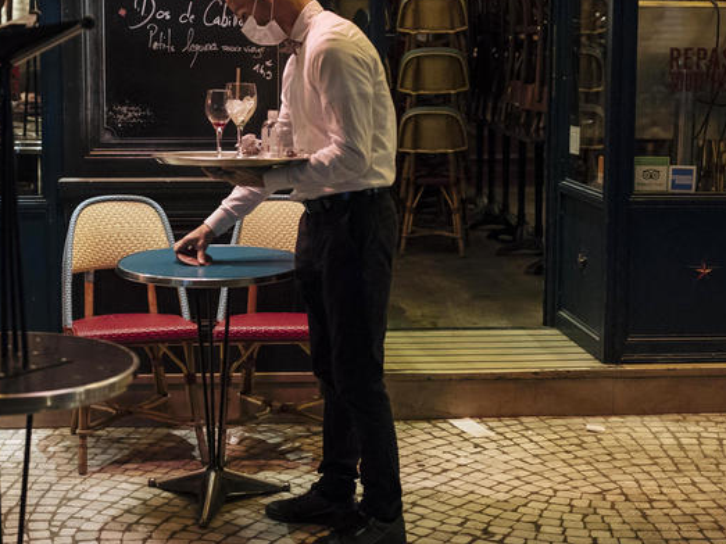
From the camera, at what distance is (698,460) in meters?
5.72

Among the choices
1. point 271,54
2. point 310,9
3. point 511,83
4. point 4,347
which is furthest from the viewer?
point 511,83

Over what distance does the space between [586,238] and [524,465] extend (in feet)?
5.35

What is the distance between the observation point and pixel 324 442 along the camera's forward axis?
192 inches

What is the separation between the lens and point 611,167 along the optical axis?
644cm

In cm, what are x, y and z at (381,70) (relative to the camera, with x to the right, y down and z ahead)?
(6, -67, 451)

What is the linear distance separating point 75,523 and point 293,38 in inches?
73.3

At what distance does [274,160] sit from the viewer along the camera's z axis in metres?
4.22

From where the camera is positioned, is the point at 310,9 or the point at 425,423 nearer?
the point at 310,9

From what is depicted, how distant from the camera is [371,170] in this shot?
438 cm

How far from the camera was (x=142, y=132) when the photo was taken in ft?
19.7

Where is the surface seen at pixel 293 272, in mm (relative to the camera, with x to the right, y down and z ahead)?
(-240, 2, 4700)

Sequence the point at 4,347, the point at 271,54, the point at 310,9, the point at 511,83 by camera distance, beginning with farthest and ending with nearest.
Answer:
the point at 511,83, the point at 271,54, the point at 310,9, the point at 4,347

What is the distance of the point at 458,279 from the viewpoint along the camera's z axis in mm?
8761

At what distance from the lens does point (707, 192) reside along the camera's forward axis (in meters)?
6.53

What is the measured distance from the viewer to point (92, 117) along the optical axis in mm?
5943

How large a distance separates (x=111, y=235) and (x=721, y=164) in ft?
9.46

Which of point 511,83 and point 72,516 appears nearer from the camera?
point 72,516

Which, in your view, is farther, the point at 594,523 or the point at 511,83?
the point at 511,83

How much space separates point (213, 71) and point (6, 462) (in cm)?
194

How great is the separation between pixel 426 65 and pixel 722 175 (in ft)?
10.3

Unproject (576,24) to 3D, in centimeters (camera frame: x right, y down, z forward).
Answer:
(106, -124, 687)

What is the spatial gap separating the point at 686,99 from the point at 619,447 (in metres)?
1.75
